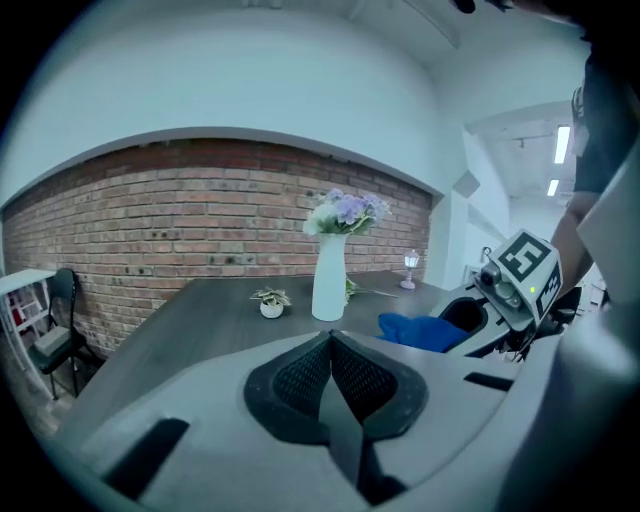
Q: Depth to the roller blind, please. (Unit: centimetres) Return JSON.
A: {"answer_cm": null}
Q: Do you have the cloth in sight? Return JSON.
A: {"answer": true}
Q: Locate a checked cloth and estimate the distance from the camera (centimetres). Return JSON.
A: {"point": null, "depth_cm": null}
